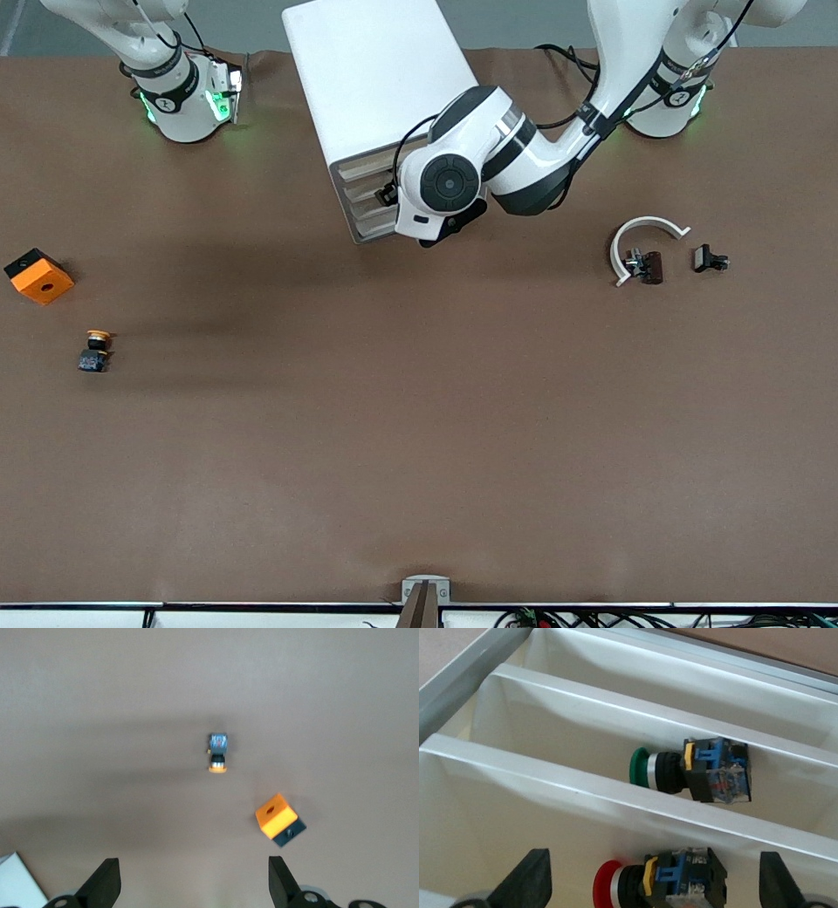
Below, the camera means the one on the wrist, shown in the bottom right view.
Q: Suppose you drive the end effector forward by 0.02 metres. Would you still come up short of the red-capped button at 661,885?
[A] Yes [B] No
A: [A]
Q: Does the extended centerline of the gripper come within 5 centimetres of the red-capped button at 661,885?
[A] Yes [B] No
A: [A]
